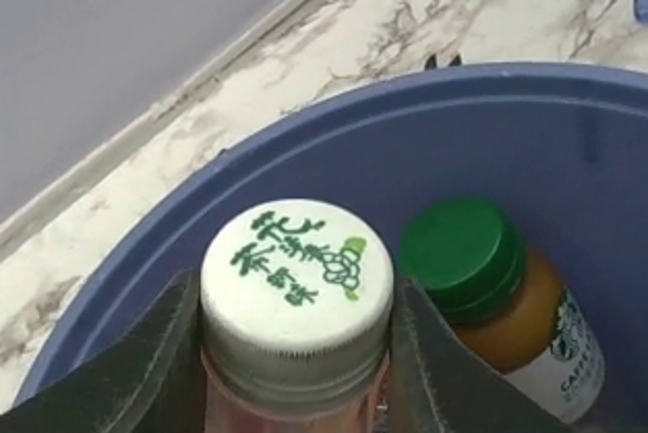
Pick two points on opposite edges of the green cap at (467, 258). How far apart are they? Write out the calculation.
Real span ~ 4.1 cm
Opposite edges: (423, 211), (508, 301)
Span in pixels = sqrt((508 - 423)**2 + (301 - 211)**2) = 124 px
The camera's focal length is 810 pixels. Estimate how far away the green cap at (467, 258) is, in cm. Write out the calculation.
Distance = focal length * real span / span in pixels = 810 * 4.1 / 124 = 26.8 cm
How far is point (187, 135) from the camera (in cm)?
68.5
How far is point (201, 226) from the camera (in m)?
0.25
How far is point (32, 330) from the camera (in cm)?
60.6
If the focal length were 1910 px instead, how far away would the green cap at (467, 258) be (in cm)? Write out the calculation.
Distance = focal length * real span / span in pixels = 1910 * 4.1 / 124 = 63.2 cm
